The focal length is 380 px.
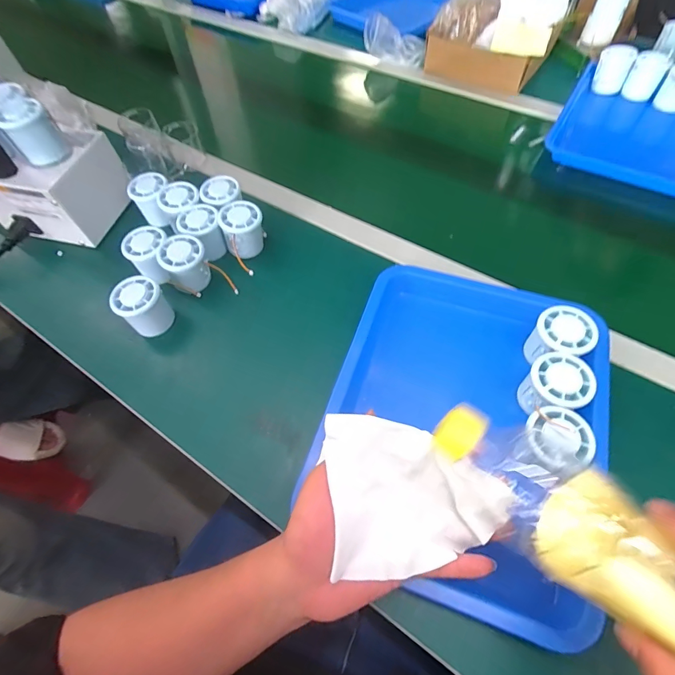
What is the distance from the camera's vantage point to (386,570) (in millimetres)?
289

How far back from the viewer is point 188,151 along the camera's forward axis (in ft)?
2.18

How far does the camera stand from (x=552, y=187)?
1.12 m

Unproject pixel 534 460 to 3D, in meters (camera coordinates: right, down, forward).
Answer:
(0.174, 0.108, 0.339)

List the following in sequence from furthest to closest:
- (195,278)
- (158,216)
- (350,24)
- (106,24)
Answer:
(106,24)
(350,24)
(158,216)
(195,278)

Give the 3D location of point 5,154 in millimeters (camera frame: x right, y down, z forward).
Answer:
(-457, -252, 530)

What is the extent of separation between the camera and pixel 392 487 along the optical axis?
300 millimetres

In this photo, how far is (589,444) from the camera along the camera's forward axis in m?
0.34

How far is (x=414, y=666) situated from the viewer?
380 mm

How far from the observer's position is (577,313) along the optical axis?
16.02 inches

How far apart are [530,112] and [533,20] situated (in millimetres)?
164

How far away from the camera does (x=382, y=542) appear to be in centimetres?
29.3

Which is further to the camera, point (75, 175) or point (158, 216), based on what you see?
point (158, 216)

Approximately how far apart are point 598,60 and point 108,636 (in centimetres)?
108.2

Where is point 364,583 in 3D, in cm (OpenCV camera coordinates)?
(2.0, 18.2, 28.4)

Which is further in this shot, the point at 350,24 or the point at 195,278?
the point at 350,24

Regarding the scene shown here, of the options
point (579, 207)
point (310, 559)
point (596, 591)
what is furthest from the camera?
point (579, 207)

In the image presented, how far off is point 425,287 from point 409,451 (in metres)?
0.25

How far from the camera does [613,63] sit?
69.7 centimetres

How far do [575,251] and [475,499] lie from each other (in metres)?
1.15

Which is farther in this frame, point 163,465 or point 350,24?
point 163,465

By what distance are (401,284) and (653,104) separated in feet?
2.11

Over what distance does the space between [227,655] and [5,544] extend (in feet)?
2.25
